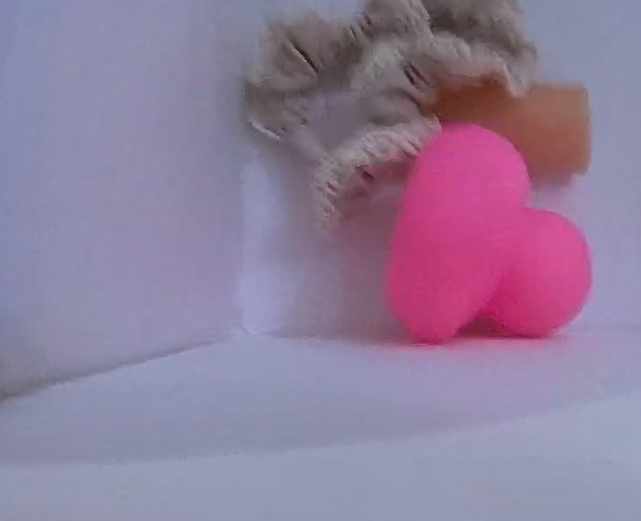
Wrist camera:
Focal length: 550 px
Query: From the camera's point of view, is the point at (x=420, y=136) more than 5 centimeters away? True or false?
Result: True
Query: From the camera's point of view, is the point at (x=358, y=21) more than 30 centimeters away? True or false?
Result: False
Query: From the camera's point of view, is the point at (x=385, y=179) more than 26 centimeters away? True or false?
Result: False
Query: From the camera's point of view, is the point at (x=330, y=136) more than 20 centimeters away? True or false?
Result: False
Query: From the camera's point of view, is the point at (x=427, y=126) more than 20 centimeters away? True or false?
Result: False
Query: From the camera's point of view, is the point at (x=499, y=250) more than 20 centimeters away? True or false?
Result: False
